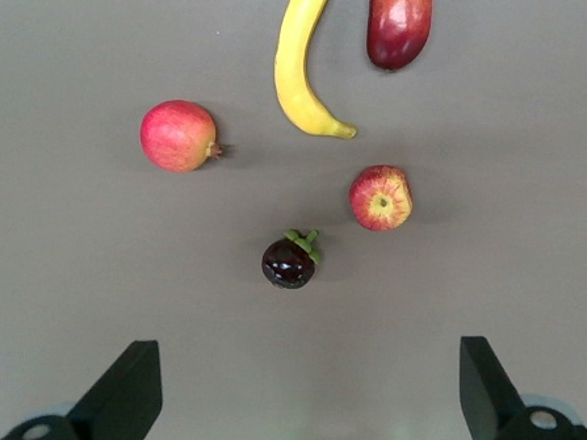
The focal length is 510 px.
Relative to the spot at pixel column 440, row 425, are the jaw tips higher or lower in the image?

Higher.

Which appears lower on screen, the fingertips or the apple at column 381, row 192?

The fingertips.

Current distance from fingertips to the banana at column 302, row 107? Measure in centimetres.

40.0 centimetres.

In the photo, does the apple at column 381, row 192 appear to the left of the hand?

Nope.

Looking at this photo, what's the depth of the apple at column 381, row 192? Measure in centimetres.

53.8 centimetres.

